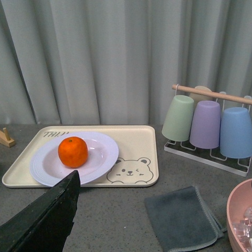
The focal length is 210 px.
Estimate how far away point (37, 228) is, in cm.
6.7
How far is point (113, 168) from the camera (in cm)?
55.2
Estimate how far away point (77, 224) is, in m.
0.408
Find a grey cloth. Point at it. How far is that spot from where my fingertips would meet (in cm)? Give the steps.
Where the fingertips would meet: pixel (160, 175), depth ~ 10.0 cm
Grey cloth: pixel (181, 218), depth ~ 41.1 cm
Forward = object depth - fingertip depth = 41.1 - 10.0 = 31.1 cm
Right of the fingertips ~ 6.5 cm
Down from the fingertips ~ 15.5 cm
Distance = sqrt(forward**2 + right**2 + down**2) = sqrt(31.1**2 + 6.5**2 + 15.5**2) = 35.4 cm
